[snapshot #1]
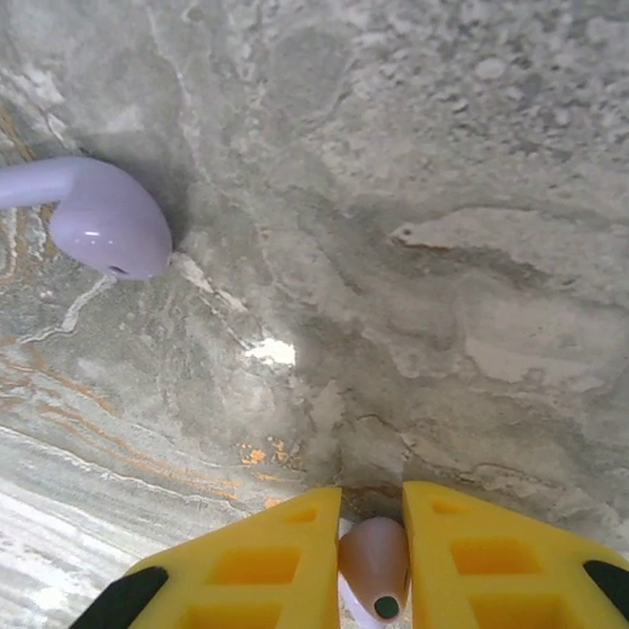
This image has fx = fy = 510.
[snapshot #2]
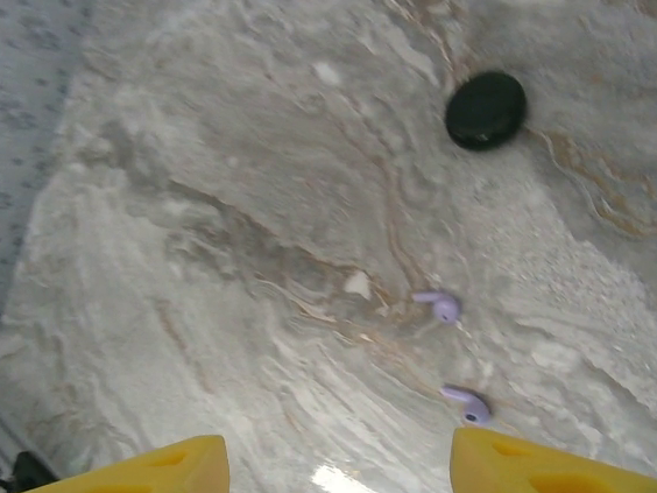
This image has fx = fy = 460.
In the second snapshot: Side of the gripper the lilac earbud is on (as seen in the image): right
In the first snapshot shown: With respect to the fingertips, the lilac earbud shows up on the left side of the frame.
